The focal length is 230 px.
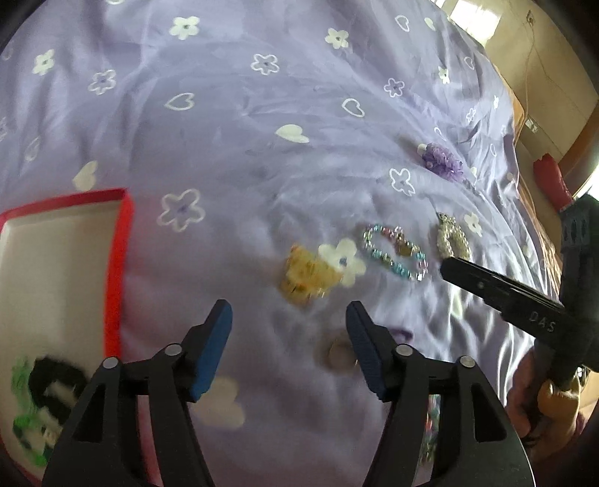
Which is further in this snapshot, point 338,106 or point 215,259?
point 338,106

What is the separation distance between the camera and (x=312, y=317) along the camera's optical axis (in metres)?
0.161

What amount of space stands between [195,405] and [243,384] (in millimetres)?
37

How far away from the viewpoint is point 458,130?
385 millimetres

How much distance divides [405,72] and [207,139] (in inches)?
14.96

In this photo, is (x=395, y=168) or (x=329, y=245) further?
(x=395, y=168)

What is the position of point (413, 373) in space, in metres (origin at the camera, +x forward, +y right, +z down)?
(0.061, 0.042, 0.043)

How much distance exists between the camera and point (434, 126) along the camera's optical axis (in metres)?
0.380

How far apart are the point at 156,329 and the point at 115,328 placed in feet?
0.101

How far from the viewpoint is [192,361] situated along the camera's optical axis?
2.76 inches

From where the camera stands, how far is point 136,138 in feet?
0.651

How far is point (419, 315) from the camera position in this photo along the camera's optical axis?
0.177 metres

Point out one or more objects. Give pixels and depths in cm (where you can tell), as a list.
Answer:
- black scrunchie [52, 378]
- red box [119, 262]: 13.8 cm

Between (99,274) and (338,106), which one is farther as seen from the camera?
(338,106)

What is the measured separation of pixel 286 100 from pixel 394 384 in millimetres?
314

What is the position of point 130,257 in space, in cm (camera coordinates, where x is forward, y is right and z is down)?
(15.5, -12.8, 0.8)

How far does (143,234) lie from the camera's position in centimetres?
16.6

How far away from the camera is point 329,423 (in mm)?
122
